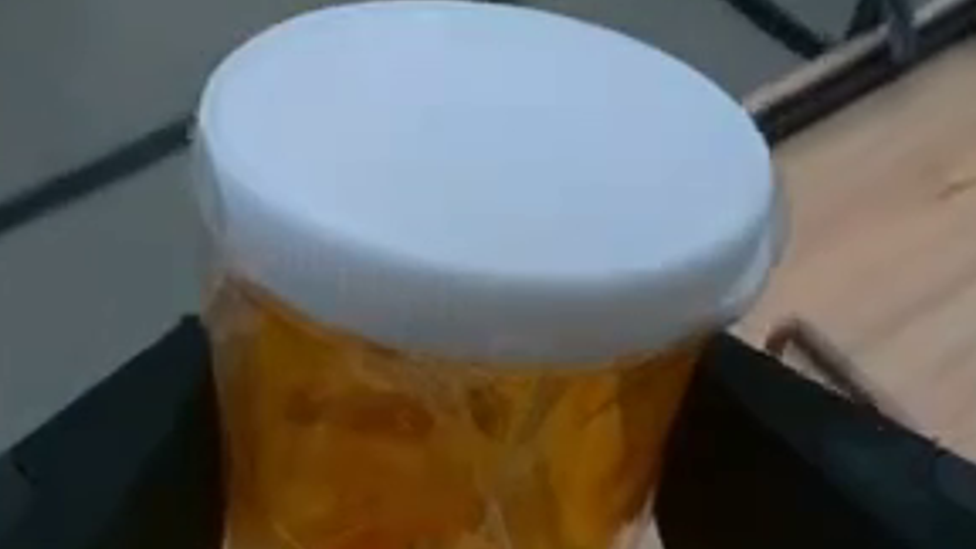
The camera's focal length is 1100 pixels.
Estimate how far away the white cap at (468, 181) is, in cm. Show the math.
Actual span ≈ 4.5 cm
Edges: (201, 181), (774, 181)
Span in the image = 774 - 201 = 573 px
Depth = focal length · actual span / span in the image = 1100 · 4.5 / 573 = 8.6 cm
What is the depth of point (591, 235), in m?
0.079
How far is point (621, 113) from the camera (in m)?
0.093
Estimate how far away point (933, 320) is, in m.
0.585
